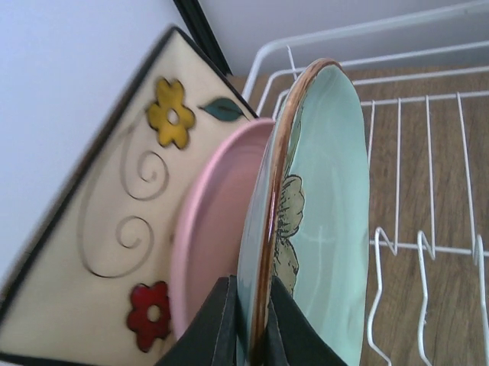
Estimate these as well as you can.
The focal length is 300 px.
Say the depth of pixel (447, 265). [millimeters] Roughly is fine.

267

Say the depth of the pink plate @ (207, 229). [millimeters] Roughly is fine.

149

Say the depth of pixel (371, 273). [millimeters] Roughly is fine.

286

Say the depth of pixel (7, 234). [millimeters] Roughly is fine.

353

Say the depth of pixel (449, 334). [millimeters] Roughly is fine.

241

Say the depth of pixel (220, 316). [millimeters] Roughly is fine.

68

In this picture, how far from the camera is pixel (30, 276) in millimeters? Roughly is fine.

123

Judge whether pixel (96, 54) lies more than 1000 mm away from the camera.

No.

